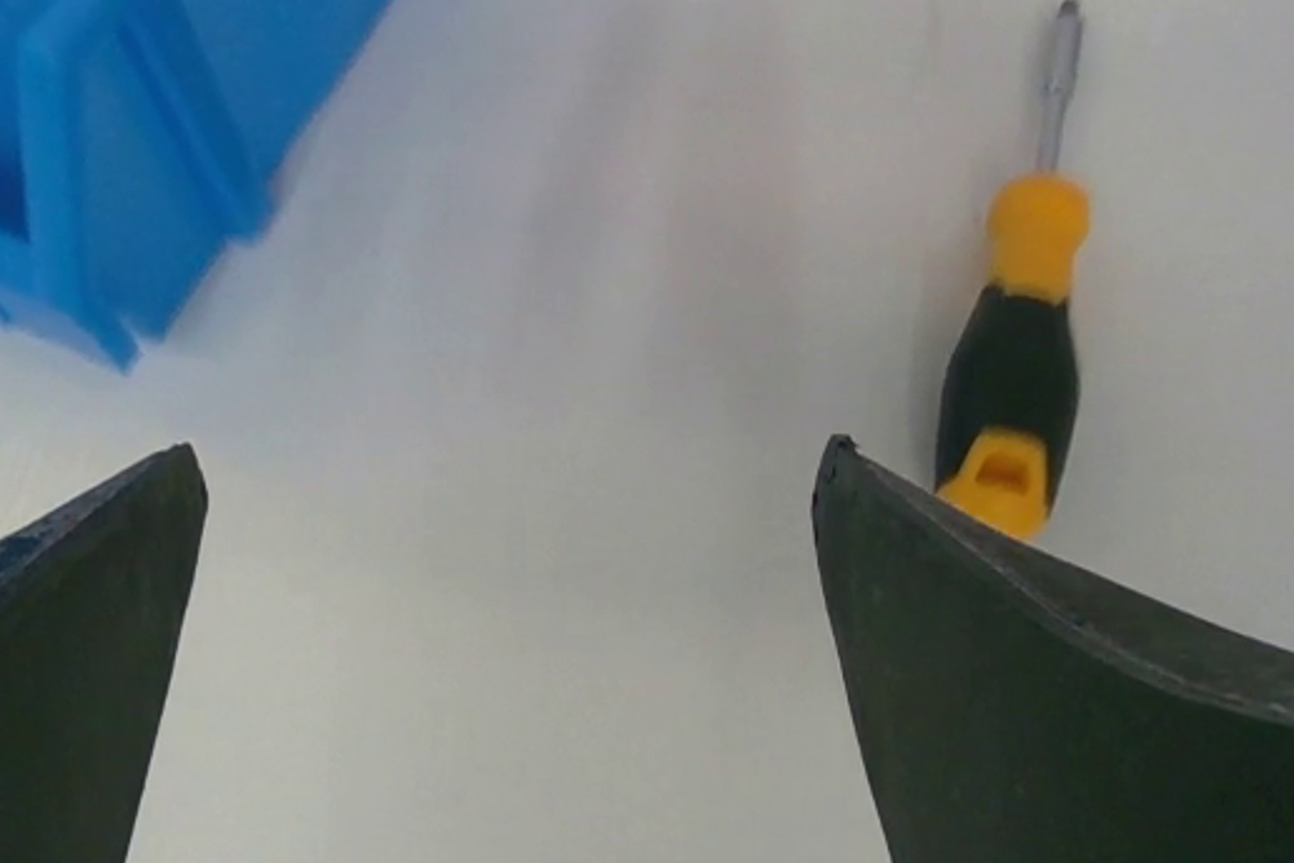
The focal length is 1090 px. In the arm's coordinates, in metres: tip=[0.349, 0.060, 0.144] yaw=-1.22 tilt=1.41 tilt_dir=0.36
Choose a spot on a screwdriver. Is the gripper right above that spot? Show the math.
Screwdriver: at (1011, 385)
Spot straight below the gripper: (565, 691)
Error right in the picture: about 0.114 m
Error up in the picture: about 0.065 m
Picture right, in the arm's axes = (cos(yaw), sin(yaw)) = (cos(-1.22), sin(-1.22)) = (0.344, -0.939)
Picture up, in the arm's axes = (-sin(yaw), cos(yaw)) = (0.939, 0.344)
Move = error right * picture right + error up * picture up = 0.114 * (0.344, -0.939) + 0.065 * (0.939, 0.344) = (0.100, -0.085) m
Target = tip + move = (0.349, 0.060) + (0.100, -0.085) = (0.449, -0.025) m
Length of the move = sqrt(0.100^2 + (-0.085)^2) = 0.131 m
Lined up (within 0.02 m)? 0.131 >= 0.02, so no
